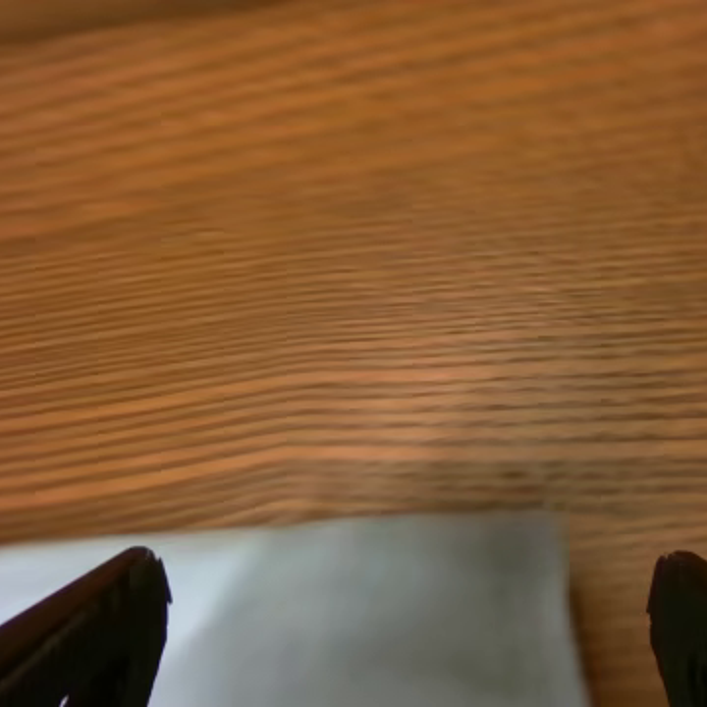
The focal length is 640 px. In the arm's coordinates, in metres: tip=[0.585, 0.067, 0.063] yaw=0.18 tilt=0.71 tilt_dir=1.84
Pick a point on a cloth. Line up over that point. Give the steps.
Cloth: pixel (393, 611)
Going straight down, the gripper lands at: (426, 565)
Error right in the picture ≈ -0.008 m
Error up in the picture ≈ -0.011 m
Picture right, in the arm's axes = (cos(yaw), sin(yaw)) = (cos(0.18), sin(0.18)) = (0.984, 0.179)
Picture up, in the arm's axes = (-sin(yaw), cos(yaw)) = (-0.179, 0.984)
Move = error right × picture right + error up × picture up = -0.008 × (0.984, 0.179) + (-0.011) × (-0.179, 0.984) = (-0.006, -0.012) m
Goal = tip + move = (0.585, 0.067) + (-0.006, -0.012) = (0.579, 0.055) m
Distance to move = √((-0.006)² + (-0.012)²) = 0.013 m
Lined up before moving (within 0.02 m)? 0.013 < 0.02, so yes
